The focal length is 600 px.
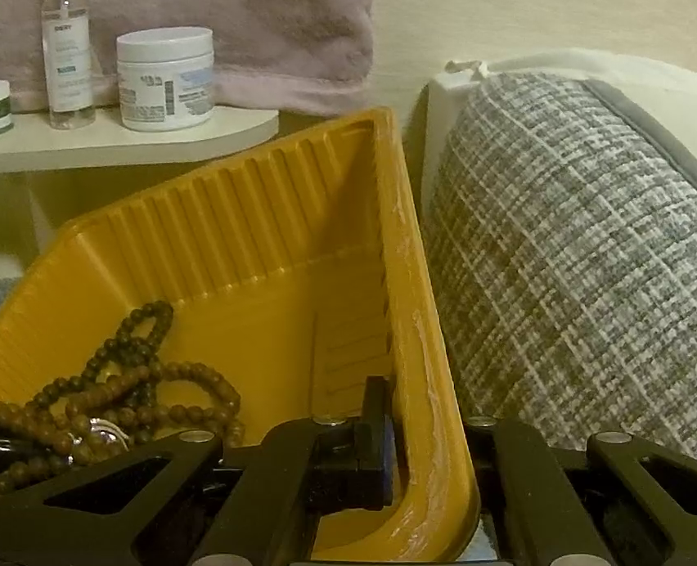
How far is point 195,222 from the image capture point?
0.332 m

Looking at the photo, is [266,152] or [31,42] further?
[31,42]

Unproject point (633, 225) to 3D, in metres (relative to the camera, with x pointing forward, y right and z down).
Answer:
(0.218, 0.110, -0.021)

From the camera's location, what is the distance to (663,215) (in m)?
0.214

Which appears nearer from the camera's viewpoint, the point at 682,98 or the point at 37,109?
the point at 682,98

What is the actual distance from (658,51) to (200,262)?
1.391 ft

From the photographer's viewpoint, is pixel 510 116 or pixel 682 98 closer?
pixel 510 116

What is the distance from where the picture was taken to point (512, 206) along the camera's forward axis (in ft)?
0.859

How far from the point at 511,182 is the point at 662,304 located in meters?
0.096

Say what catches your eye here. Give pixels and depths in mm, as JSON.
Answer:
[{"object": "yellow tray", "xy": [272, 213], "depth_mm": 330}, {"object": "grey checked pillow", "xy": [631, 302], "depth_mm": 203}]

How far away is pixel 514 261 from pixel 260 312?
13.2 centimetres

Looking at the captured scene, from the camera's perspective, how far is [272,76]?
394 mm

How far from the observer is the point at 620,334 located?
7.91 inches

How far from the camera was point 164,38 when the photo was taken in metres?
0.338

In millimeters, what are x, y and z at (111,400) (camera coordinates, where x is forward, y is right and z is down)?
(259, -108, 54)

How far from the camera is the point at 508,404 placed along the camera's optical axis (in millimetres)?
241

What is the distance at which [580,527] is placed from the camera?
6.2 cm

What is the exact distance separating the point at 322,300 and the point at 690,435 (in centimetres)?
18.4
